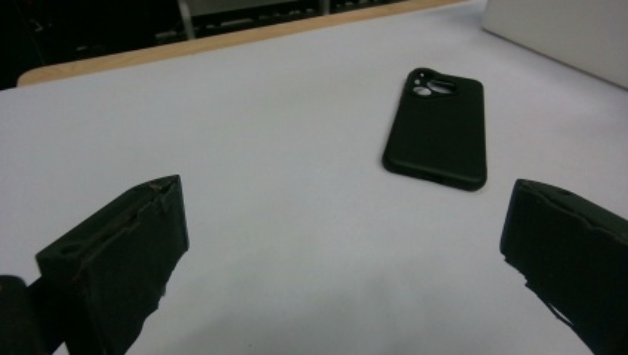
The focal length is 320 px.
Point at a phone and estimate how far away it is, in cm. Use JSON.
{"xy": [434, 151], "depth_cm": 25.4}
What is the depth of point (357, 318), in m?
0.170
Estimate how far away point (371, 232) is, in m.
0.209
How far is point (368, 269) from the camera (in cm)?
19.1
